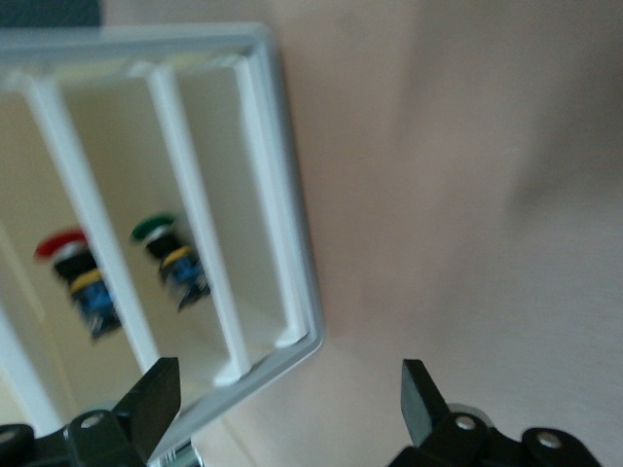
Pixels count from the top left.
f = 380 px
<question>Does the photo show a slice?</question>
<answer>no</answer>
<question>Point to the red-capped button. Don't guess: give "not visible" if it isn't shown.</question>
<answer>(84,271)</answer>
<question>Estimate the camera's range to point (416,182). Measure in cm. Digits only.</question>
<answer>22.6</answer>
